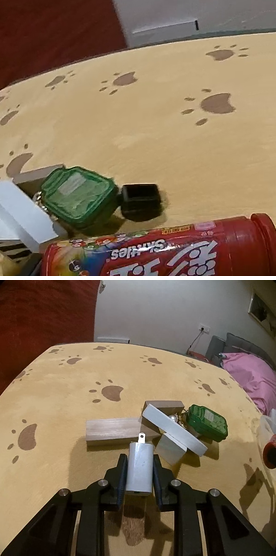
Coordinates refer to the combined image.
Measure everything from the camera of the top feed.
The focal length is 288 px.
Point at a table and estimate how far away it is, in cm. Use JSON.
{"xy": [209, 151], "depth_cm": 25.2}
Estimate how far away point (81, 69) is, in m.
0.499
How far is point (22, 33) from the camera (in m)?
0.710
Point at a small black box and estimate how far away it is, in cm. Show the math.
Pixel: (141, 200)
Edges: (120, 204), (161, 201)
Span in pixels = √((161 - 120)² + (204 - 201)²) = 41 px
Actual span ≈ 3.0 cm
Distance = focal length · actual span / span in pixels = 288 · 3.0 / 41 = 21.1 cm
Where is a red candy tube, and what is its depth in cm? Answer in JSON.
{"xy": [162, 267], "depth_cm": 9.4}
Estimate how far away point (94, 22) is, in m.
1.198
